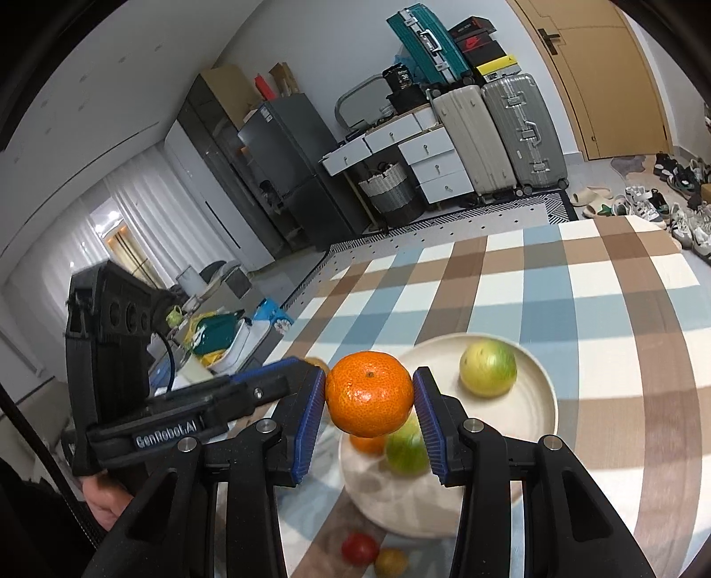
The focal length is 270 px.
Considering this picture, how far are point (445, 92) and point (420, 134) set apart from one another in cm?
33.7

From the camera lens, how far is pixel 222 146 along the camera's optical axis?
2196mm

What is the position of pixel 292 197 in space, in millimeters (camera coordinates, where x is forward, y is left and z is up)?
(2244, 682, 990)

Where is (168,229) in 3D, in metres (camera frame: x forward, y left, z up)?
(2.730, 2.600, 1.021)

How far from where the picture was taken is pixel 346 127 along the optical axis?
80.29 inches

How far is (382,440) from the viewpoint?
0.223 meters

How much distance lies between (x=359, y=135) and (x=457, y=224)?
3.144 ft

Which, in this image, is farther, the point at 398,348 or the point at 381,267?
the point at 381,267

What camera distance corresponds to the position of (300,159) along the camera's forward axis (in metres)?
1.907

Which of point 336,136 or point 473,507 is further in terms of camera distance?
point 336,136

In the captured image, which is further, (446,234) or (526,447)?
(446,234)

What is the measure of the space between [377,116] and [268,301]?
168.6 centimetres

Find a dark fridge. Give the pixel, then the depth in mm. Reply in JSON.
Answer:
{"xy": [285, 178], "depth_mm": 2113}

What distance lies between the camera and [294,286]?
2.250 metres

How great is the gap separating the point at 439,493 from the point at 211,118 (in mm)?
3228

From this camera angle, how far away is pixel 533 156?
1201 millimetres

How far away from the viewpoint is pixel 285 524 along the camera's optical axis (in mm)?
211

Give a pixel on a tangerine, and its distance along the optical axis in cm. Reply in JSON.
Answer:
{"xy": [370, 394], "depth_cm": 10.6}

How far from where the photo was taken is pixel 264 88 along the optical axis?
1.746m
